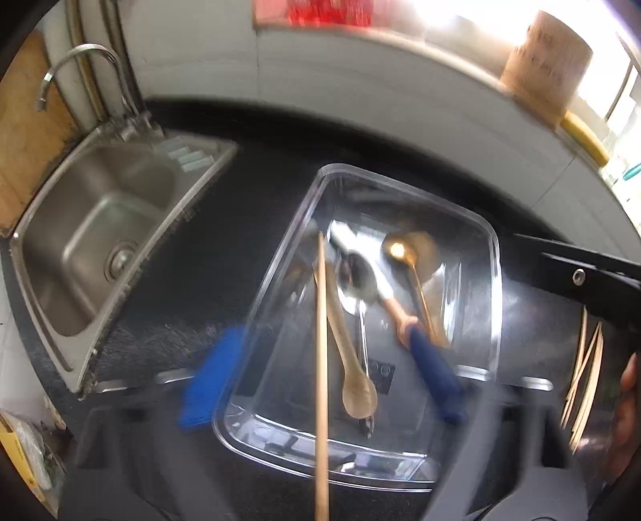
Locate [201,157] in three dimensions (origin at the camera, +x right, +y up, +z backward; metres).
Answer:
(-0.170, 0.146, -0.298)

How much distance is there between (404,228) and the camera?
261 mm

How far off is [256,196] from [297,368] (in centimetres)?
19.3

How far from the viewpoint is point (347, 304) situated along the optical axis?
0.720ft

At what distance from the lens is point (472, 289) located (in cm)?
22.6

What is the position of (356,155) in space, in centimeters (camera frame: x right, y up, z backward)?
(4.9, 14.6, -32.0)

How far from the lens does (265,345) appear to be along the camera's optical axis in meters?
0.191

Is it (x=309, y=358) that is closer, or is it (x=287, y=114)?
(x=309, y=358)

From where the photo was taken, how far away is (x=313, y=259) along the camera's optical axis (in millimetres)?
234

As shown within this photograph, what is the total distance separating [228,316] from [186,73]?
1.365 feet

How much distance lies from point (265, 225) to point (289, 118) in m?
0.175

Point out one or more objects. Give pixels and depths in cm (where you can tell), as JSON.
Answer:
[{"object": "wooden spoon", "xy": [357, 385], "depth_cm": 18.1}, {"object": "faucet", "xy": [91, 47]}, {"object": "steel sink", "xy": [100, 237]}, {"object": "wooden chopstick", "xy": [321, 361]}, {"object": "gold spoon", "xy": [401, 251], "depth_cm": 24.5}, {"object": "metal spoon", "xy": [357, 281], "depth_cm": 23.1}]

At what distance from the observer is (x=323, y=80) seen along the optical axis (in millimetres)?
255

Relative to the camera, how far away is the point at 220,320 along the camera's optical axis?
0.205m

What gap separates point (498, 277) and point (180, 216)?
0.350m

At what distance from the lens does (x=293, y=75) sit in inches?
10.22

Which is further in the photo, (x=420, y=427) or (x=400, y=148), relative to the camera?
(x=400, y=148)

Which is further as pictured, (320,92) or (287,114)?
(287,114)
